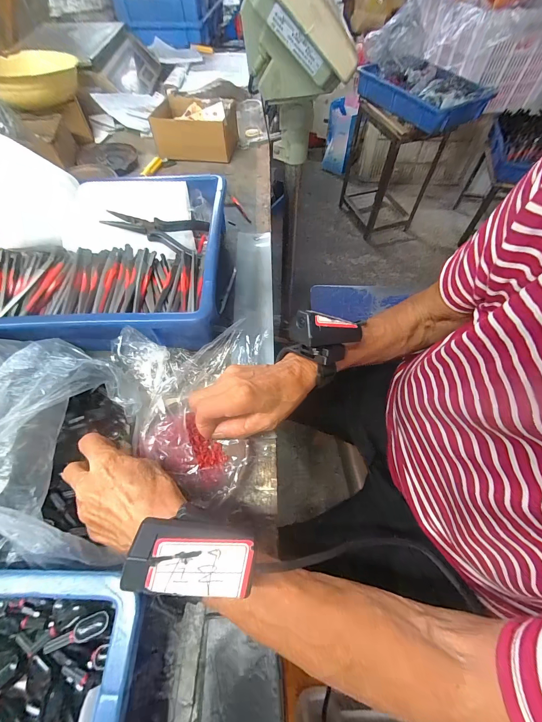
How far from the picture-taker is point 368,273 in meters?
1.339

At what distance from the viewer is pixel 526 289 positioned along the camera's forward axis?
7.82 inches

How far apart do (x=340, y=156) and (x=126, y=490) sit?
6.446 ft

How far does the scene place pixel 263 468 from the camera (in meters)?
0.301

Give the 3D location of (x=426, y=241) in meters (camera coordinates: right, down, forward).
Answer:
(0.748, -0.576, 1.411)

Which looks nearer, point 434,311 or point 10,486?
point 10,486

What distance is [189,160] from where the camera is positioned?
60.3 centimetres

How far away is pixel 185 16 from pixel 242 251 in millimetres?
997

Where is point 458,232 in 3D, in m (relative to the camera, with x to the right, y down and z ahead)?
(0.906, -0.620, 1.415)

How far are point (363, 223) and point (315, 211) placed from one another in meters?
0.258

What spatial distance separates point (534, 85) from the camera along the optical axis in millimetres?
1200

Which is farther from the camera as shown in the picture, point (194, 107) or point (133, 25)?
point (133, 25)

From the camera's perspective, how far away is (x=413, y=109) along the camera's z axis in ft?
3.276

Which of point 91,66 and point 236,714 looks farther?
point 91,66

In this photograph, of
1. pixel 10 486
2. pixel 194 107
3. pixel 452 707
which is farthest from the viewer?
pixel 194 107

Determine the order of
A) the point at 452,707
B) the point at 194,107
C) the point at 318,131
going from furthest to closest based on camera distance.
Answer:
the point at 318,131
the point at 194,107
the point at 452,707

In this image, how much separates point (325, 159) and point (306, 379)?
184.5cm

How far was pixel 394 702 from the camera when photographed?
16.8 centimetres

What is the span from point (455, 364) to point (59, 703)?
0.385m

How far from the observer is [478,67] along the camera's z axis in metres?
1.090

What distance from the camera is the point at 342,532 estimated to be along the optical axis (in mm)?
346

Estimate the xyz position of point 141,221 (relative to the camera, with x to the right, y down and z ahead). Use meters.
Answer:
(-0.183, -0.198, 0.419)

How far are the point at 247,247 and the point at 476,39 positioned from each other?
1.407 m
